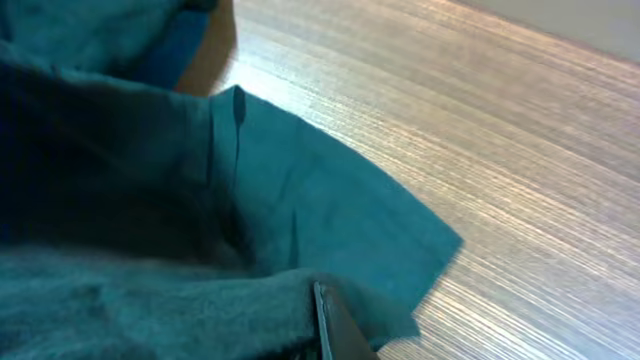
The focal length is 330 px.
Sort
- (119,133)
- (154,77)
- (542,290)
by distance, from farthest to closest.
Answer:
(154,77) → (119,133) → (542,290)

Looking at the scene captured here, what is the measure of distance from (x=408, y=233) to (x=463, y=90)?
135mm

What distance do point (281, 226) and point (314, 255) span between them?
3.5 centimetres

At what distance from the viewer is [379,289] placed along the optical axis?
0.243 meters

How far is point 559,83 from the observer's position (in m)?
0.273

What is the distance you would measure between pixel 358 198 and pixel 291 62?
0.148 m

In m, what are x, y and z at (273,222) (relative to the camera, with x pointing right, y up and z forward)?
(-0.035, -0.035, 0.264)

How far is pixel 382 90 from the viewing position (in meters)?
0.291

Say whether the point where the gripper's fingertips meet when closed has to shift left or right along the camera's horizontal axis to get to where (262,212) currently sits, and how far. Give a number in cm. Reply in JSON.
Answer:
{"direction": "left", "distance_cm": 4.4}

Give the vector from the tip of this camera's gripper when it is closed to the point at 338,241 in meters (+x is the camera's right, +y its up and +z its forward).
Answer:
(0.017, -0.015, 0.161)

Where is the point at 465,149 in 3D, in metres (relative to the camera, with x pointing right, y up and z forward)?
(0.122, 0.024, 0.266)

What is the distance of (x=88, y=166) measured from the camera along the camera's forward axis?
247 millimetres

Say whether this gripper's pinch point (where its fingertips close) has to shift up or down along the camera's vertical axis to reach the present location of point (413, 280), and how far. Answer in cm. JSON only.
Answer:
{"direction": "down", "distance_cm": 4.1}

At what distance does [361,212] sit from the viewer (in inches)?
10.28

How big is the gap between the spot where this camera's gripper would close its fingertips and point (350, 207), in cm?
17.1

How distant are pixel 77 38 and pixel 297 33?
0.184m

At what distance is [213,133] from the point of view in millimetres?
290

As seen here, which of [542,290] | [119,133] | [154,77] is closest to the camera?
[542,290]

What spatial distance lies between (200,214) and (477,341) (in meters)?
0.230

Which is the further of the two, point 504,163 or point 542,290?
point 504,163

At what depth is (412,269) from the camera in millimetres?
244

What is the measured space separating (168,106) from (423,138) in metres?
0.219

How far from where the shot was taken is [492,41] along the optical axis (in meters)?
0.292

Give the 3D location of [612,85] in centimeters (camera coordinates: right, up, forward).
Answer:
(24.5, 7.8, 26.7)

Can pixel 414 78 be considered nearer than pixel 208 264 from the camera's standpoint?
No

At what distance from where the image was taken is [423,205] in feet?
0.844
